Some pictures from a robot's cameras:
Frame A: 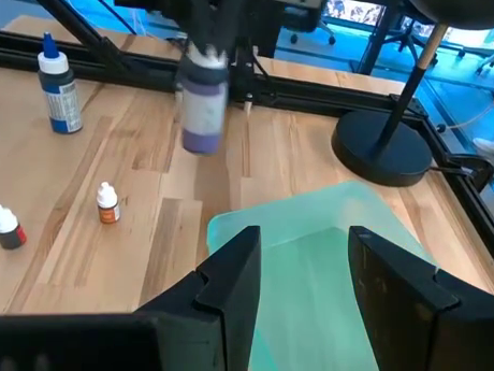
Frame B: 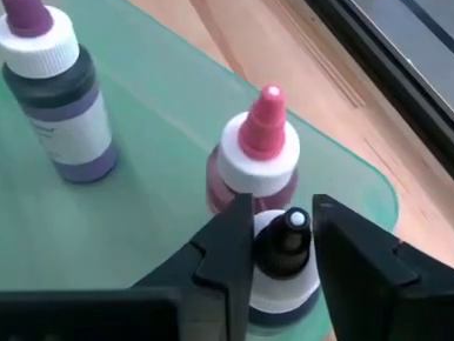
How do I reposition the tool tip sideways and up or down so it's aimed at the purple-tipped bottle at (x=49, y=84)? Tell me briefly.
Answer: Translate 89 mm left and 25 mm up.
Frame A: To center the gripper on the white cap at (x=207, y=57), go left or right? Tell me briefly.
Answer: It's left for the white cap at (x=207, y=57).
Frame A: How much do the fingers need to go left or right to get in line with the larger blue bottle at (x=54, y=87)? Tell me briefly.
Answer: Should be 258 mm left.
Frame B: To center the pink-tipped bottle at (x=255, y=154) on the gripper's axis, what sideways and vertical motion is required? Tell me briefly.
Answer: I'd say 8 mm left and 11 mm up.
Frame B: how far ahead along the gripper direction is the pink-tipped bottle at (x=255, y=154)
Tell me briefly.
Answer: Close to 15 mm.
